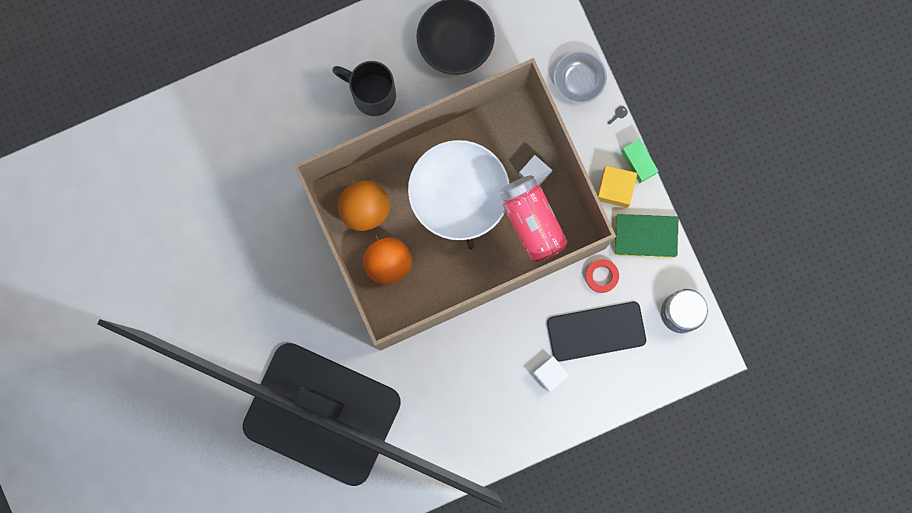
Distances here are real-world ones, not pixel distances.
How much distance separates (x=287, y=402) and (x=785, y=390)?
149.6 cm

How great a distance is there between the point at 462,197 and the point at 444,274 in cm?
16.5

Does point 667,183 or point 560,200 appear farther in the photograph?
point 667,183

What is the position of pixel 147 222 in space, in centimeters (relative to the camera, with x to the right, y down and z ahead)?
(-50.2, -5.5, 318.1)

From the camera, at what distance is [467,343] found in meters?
3.164

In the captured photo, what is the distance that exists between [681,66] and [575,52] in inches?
35.36

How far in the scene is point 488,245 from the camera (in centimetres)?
317.4

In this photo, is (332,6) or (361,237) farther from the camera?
(332,6)

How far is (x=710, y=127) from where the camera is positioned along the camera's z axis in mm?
4023

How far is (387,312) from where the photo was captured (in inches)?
124.60

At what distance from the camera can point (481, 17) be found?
10.442 ft

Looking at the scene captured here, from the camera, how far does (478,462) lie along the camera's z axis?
314.8cm

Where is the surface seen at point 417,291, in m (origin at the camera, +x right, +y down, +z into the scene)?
(-0.062, 0.056, 3.168)

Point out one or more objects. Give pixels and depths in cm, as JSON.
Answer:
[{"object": "monitor", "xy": [305, 437], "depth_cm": 314.1}]

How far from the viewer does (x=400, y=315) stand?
3165 millimetres

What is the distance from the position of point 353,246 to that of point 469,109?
29.1cm

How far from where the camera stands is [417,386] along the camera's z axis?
10.361ft
